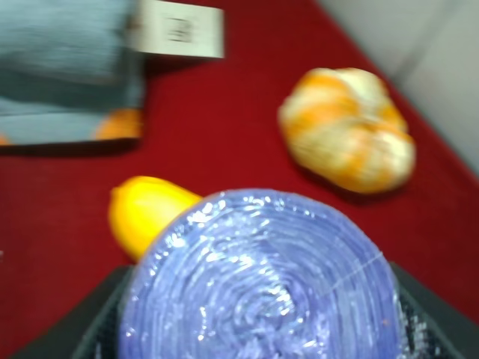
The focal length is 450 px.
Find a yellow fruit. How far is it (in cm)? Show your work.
Location: (145, 205)
Endpoints: (114, 235), (169, 182)
Size in the image = √((169 - 114)² + (235 - 182)²) = 76 px
True size ≈ 5.2 cm
Distance from the camera = focal length × true size / size in the image = 450 × 5.2 / 76 = 30.8 cm
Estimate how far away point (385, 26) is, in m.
0.395
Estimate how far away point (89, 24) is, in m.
0.316
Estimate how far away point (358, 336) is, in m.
0.089
